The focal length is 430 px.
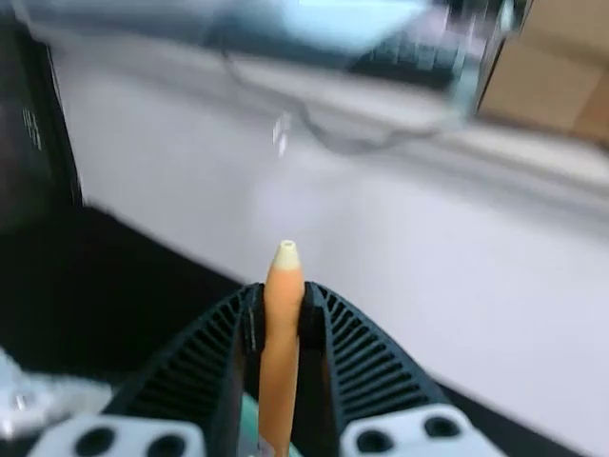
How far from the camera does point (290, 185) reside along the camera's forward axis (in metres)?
0.475

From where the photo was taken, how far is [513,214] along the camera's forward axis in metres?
0.368

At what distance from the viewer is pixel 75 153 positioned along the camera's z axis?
0.652 meters

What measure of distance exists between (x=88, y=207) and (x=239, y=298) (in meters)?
0.618

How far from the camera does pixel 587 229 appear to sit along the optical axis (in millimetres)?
345

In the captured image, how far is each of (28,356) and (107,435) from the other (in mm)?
445

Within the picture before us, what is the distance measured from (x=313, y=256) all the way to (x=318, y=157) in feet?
0.408

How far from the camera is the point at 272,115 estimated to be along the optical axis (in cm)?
44.7

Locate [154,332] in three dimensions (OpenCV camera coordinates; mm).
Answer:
(-175, 114, 473)

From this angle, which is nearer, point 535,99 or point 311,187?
point 535,99

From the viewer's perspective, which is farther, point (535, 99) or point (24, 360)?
point (24, 360)

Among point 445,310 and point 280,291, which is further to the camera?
point 445,310

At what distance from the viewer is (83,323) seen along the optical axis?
47.2 cm

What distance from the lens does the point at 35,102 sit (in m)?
0.595

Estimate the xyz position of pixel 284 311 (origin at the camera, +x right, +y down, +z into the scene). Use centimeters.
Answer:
(-0.9, 2.5, 12.8)

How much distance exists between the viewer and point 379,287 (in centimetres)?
47.7

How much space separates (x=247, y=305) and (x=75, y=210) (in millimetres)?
614

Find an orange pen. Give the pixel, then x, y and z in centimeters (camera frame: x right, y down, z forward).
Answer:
(283, 287), at (-0.9, 1.7, 12.7)
